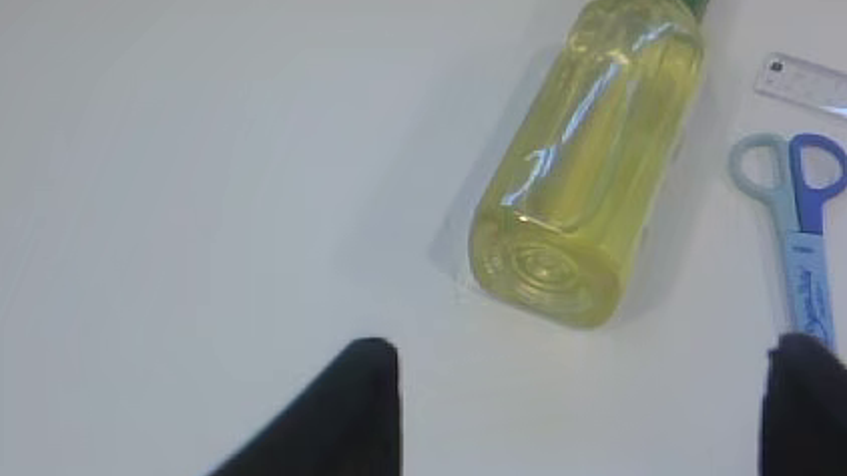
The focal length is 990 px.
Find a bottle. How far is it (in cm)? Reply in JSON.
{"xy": [565, 207], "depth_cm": 35.3}
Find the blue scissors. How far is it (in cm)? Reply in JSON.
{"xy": [795, 205], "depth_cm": 42.6}
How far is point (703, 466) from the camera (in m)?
0.36
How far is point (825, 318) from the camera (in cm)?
39.2
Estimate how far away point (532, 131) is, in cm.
37.6
